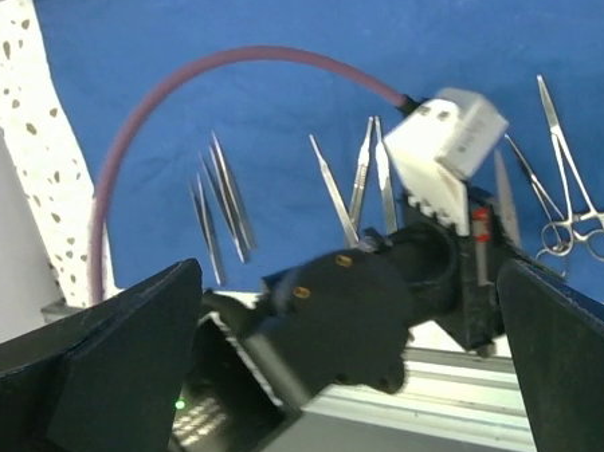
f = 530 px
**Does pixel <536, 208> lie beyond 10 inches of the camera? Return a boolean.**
True

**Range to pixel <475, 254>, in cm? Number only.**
28.8

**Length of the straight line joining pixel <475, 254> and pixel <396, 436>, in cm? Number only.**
36.7

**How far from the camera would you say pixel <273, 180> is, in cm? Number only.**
53.5

